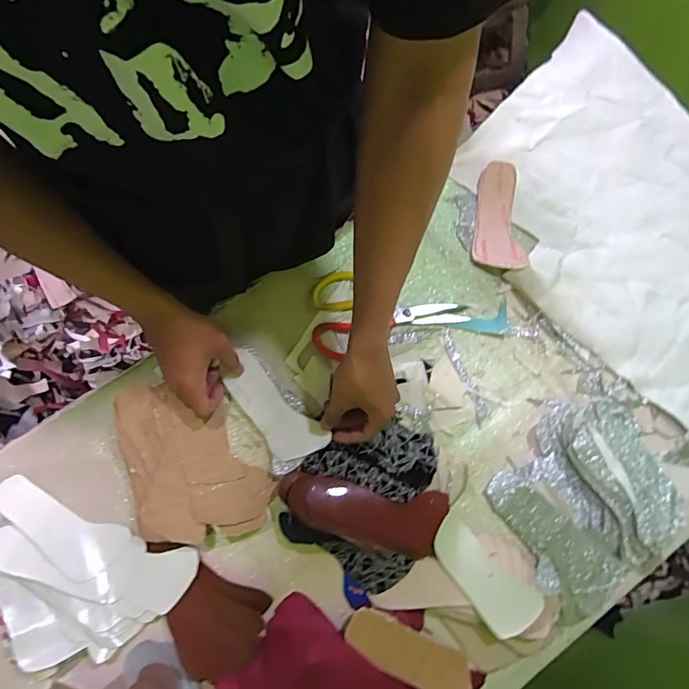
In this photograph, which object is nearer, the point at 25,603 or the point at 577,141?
the point at 25,603

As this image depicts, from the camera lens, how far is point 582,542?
1.839 ft

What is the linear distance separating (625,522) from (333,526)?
36.0 cm

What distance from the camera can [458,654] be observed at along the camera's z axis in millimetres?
532

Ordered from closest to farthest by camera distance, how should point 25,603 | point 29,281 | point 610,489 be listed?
point 25,603 < point 610,489 < point 29,281

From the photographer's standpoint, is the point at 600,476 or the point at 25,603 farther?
the point at 600,476

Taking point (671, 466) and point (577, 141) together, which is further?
point (577, 141)

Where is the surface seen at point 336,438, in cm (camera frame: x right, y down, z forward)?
(-1.0, 11.6, 55.4)

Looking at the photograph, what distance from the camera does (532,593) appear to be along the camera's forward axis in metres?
0.541

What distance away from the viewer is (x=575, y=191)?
0.680 meters

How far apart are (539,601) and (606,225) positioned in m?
0.523

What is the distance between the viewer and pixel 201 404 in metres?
0.523

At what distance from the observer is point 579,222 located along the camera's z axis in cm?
67.6

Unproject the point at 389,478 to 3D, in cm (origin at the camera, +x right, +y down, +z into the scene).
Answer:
(5.5, 16.5, 55.3)

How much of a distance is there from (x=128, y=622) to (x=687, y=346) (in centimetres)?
80.4

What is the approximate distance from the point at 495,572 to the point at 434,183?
0.454m

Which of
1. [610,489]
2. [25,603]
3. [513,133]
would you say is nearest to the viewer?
[25,603]

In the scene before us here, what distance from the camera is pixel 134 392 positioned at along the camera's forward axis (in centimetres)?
55.3

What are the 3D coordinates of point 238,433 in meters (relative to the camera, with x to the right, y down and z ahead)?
(-0.138, 0.116, 0.581)

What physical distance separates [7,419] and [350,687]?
1265 mm

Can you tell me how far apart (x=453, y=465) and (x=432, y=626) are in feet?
0.629

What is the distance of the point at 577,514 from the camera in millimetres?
573

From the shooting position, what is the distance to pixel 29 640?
468 millimetres
